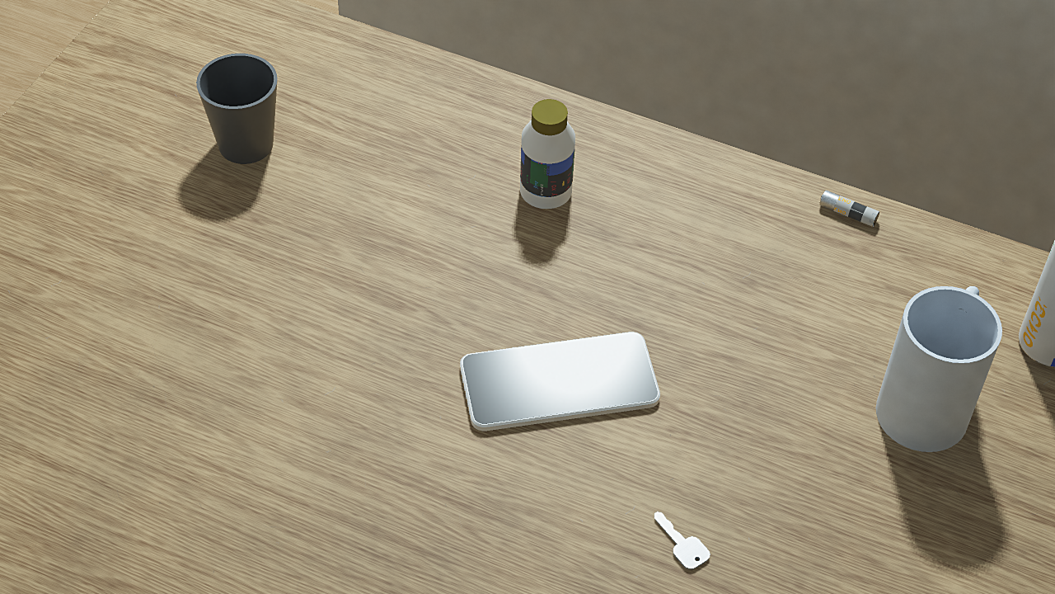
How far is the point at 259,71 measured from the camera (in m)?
1.51

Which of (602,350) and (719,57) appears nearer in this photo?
(602,350)

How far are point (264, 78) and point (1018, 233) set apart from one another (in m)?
0.92

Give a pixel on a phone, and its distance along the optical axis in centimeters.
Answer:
(559, 381), 137.2 centimeters

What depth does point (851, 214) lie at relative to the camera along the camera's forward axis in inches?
58.79

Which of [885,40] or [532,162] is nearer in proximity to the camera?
[532,162]

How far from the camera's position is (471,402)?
53.44 inches

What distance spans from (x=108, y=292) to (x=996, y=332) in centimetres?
70.7

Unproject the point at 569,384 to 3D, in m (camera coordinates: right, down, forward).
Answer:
(0.034, 0.069, 1.371)

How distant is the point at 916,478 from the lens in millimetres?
1332

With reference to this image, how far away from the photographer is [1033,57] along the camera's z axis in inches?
70.35

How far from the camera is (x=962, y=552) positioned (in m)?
1.29

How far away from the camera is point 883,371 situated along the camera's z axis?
139.7 centimetres

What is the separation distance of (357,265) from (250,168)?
0.487 ft

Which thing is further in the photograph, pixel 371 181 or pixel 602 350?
pixel 371 181

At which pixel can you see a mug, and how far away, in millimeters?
[930, 383], 1285 millimeters

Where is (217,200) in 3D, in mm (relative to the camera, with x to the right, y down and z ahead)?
(-268, -83, 1497)

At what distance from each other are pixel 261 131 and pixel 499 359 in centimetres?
30.4

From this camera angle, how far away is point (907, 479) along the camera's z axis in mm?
1331
